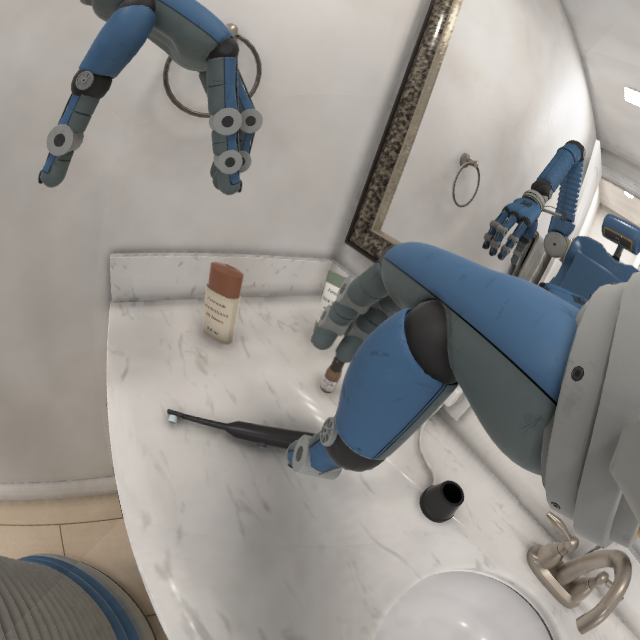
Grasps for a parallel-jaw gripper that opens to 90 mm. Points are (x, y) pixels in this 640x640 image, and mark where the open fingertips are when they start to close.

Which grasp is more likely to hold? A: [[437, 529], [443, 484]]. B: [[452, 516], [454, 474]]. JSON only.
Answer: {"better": "A", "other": "slips"}

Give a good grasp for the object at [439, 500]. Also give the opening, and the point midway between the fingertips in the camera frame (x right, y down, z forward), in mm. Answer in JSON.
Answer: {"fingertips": [[419, 491], [456, 515]], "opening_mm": 70, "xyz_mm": [164, 255, 318]}

